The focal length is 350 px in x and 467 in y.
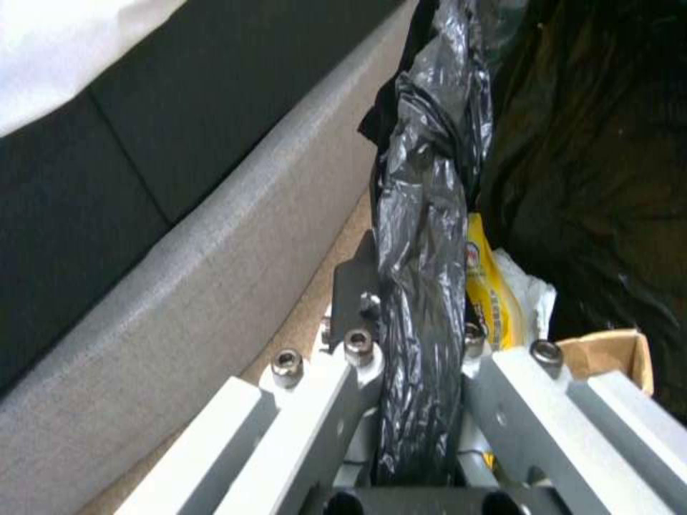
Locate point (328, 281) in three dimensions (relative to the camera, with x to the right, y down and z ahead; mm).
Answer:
(-21, 26, 556)

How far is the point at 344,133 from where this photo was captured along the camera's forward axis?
484 millimetres

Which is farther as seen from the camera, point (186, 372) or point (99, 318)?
point (186, 372)

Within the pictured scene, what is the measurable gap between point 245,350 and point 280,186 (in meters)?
0.202

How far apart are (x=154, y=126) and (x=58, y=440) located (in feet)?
0.859

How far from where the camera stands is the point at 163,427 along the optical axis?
0.463 m

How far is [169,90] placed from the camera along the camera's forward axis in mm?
297

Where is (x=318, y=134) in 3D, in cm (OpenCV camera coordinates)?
(-2.8, -11.7, 43.1)

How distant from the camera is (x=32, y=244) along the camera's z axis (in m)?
0.261

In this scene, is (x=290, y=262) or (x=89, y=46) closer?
(x=89, y=46)

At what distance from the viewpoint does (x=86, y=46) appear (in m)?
0.226

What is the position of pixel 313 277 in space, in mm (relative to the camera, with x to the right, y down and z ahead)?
(-46, 21, 560)

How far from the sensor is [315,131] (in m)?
0.426

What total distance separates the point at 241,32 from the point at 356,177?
0.268 m

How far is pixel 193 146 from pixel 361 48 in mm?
256

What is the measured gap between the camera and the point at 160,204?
1.086 feet

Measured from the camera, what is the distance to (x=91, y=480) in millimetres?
423

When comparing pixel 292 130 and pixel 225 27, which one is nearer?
pixel 225 27

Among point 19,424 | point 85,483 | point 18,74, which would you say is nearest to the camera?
point 18,74

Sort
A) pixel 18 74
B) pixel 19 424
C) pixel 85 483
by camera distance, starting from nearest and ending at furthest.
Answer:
pixel 18 74, pixel 19 424, pixel 85 483

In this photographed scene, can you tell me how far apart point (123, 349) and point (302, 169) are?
0.787ft

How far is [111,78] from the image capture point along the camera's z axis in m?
0.258

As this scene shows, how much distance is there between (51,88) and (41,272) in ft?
0.378
